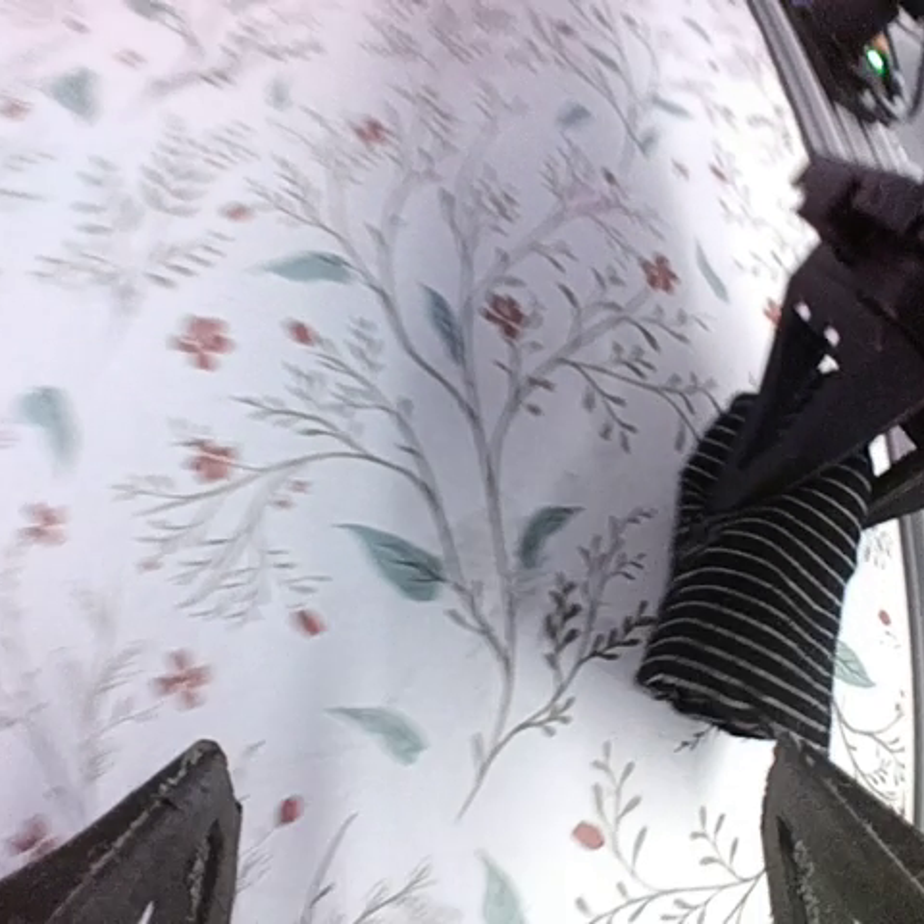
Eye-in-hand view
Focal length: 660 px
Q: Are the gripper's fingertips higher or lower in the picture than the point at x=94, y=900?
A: Higher
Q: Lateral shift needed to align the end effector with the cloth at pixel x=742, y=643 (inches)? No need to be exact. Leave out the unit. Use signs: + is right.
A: +2
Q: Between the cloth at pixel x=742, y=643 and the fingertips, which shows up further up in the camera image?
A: The cloth at pixel x=742, y=643
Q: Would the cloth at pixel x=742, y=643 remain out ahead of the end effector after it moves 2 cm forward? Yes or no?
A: Yes
